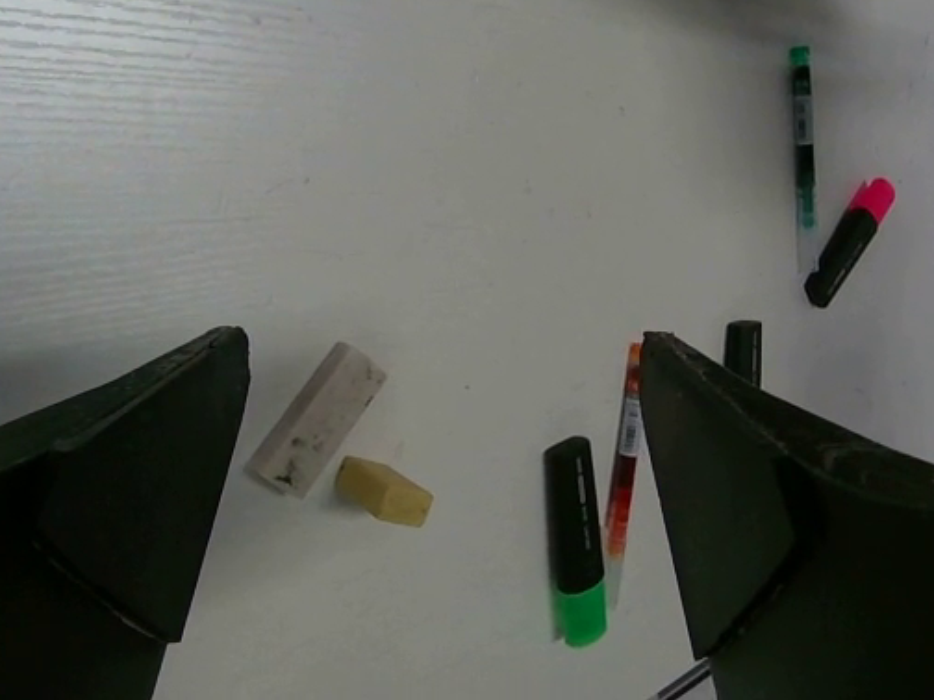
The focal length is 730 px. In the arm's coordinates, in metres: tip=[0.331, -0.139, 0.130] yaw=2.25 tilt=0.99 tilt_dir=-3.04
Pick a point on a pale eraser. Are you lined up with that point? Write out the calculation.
Pale eraser: at (297, 450)
Going straight down, the gripper lands at: (223, 284)
Gap right in the image ≈ 0.021 m
Gap up in the image ≈ -0.060 m
Image right, in the arm's axes = (cos(yaw), sin(yaw)) = (cos(2.25), sin(2.25)) = (-0.628, 0.778)
Image up, in the arm's axes = (-sin(yaw), cos(yaw)) = (-0.778, -0.628)
Move = gap right · image right + gap up · image up = 0.021 · (-0.628, 0.778) + (-0.060) · (-0.778, -0.628) = (0.033, 0.054) m
Goal = tip + move = (0.331, -0.139) + (0.033, 0.054) = (0.364, -0.085) m
Distance to move = √(0.033² + 0.054²) = 0.063 m
Lined up (within 0.02 m)? 0.063 ≥ 0.02, so no
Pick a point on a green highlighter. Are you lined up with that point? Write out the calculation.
Green highlighter: at (573, 512)
Going straight down, the gripper lands at: (223, 284)
Gap right in the image ≈ 0.160 m
Gap up in the image ≈ -0.122 m
Image right, in the arm's axes = (cos(yaw), sin(yaw)) = (cos(2.25), sin(2.25)) = (-0.628, 0.778)
Image up, in the arm's axes = (-sin(yaw), cos(yaw)) = (-0.778, -0.628)
Move = gap right · image right + gap up · image up = 0.160 · (-0.628, 0.778) + (-0.122) · (-0.778, -0.628) = (-0.006, 0.201) m
Goal = tip + move = (0.331, -0.139) + (-0.006, 0.201) = (0.325, 0.062) m
Distance to move = √((-0.006)² + 0.201²) = 0.201 m
Lined up (within 0.02 m)? 0.201 ≥ 0.02, so no
